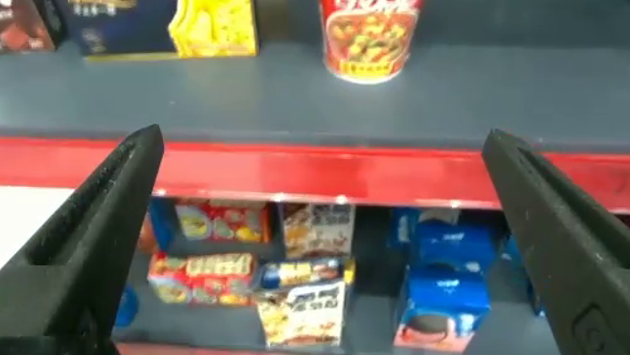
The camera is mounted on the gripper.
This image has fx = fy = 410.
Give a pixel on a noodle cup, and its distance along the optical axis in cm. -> (373, 1), 27.6 centimetres
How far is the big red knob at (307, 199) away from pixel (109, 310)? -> Not in this picture
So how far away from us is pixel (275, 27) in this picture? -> About 39.4 centimetres
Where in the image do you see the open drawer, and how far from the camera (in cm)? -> Not found
